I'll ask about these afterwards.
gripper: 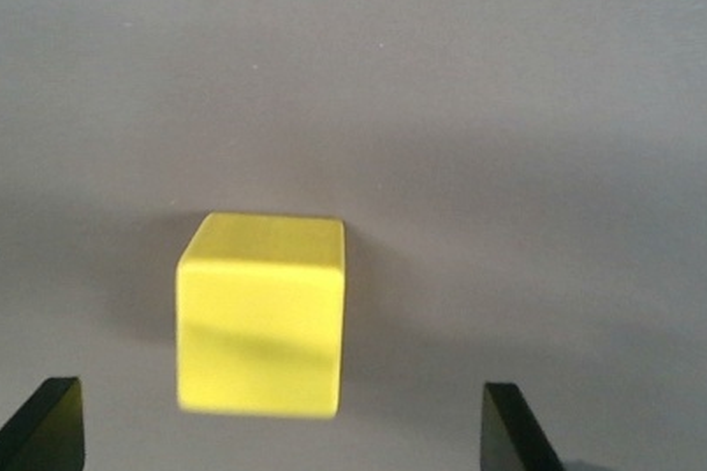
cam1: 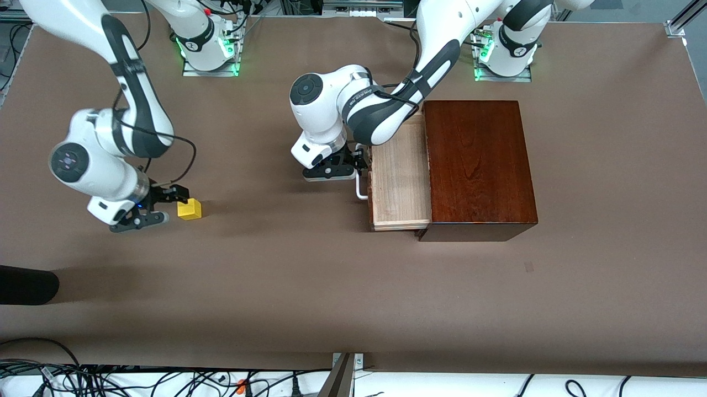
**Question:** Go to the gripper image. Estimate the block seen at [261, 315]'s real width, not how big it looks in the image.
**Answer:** Approximately 4.9 cm.

